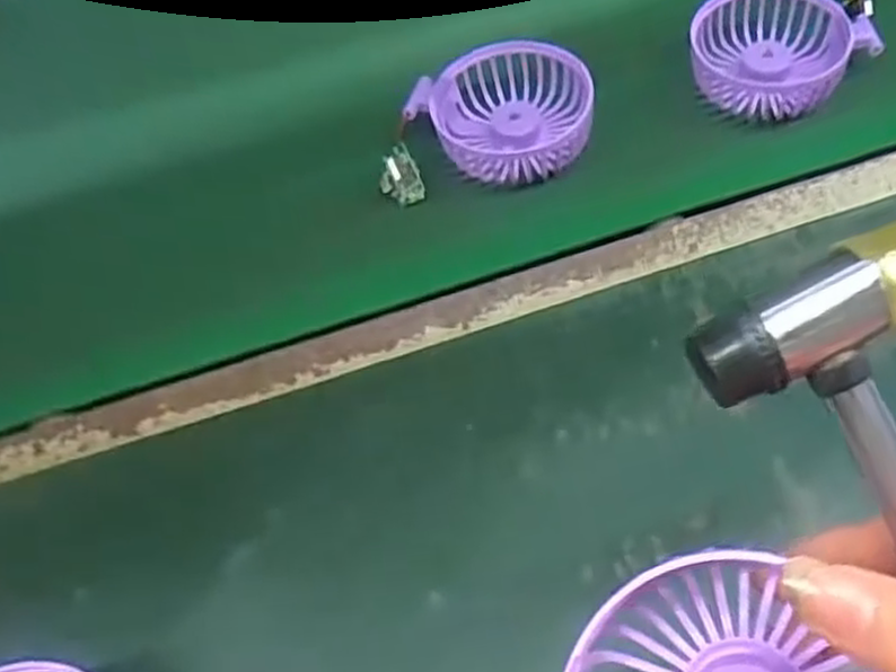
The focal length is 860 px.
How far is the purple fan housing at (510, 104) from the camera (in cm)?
48.1
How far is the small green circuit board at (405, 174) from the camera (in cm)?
46.2
